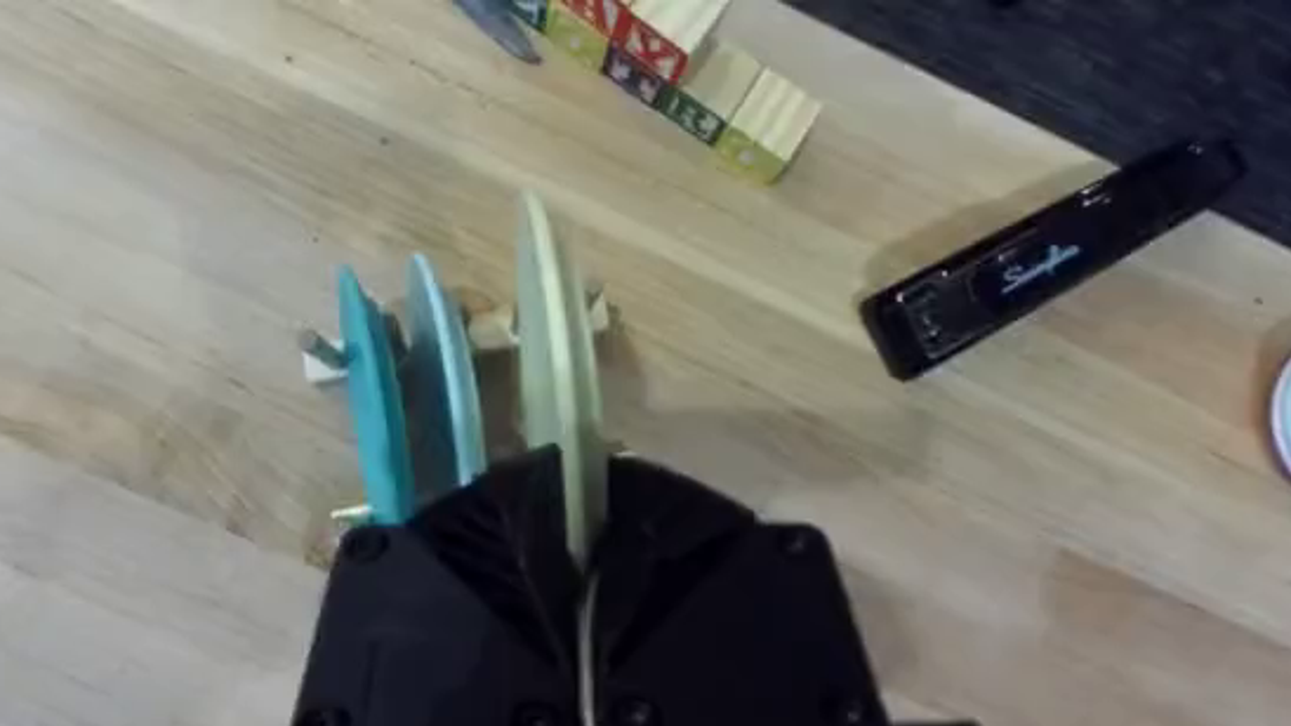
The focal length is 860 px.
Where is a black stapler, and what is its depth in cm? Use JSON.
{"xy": [1049, 262], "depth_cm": 33.6}
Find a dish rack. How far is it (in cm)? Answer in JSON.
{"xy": [326, 354], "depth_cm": 32.0}
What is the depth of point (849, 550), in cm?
38.3
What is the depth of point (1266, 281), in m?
0.418
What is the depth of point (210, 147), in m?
0.364
